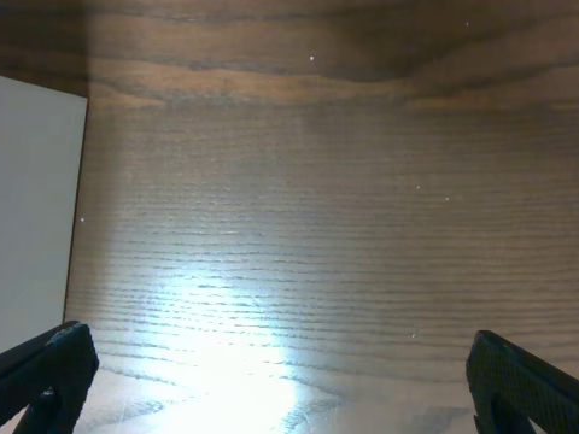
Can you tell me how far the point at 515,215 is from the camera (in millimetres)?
225

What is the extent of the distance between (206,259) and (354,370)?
0.114 m

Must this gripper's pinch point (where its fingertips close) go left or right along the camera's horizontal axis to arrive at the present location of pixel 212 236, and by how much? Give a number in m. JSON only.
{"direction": "left", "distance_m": 0.043}

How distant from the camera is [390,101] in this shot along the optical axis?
220mm

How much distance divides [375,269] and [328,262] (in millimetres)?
28

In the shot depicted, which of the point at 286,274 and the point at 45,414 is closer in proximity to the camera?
the point at 45,414

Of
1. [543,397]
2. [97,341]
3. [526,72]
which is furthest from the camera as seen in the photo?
[97,341]

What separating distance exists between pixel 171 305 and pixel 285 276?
0.244ft

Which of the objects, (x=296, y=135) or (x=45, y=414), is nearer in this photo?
(x=45, y=414)

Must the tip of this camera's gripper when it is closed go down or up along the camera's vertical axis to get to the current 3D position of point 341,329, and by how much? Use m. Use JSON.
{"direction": "down", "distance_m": 0.034}

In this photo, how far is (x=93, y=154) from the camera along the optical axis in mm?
232

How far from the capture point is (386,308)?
23.7cm

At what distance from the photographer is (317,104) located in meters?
0.222

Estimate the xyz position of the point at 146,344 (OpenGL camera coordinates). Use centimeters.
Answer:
(-9.2, -8.2, -24.8)

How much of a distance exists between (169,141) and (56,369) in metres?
0.169

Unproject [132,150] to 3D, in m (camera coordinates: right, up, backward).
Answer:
(-0.095, 0.040, -0.231)

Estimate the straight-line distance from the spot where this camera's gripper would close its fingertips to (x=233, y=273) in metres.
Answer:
0.147

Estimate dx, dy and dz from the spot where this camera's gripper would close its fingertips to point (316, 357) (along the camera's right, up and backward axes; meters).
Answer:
(0.020, -0.053, -0.149)

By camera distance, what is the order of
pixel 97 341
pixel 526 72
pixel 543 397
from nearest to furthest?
pixel 543 397, pixel 526 72, pixel 97 341

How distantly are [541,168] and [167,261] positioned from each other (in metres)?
0.223

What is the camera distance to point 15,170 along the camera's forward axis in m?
0.183

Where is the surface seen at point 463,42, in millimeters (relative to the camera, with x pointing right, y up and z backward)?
(94, 95, -214)

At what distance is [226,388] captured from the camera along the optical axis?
0.250 m

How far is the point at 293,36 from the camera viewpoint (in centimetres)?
21.7

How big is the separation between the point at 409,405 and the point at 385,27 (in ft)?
0.736

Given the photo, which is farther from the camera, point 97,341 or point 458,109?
point 97,341

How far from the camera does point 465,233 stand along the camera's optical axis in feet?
0.749
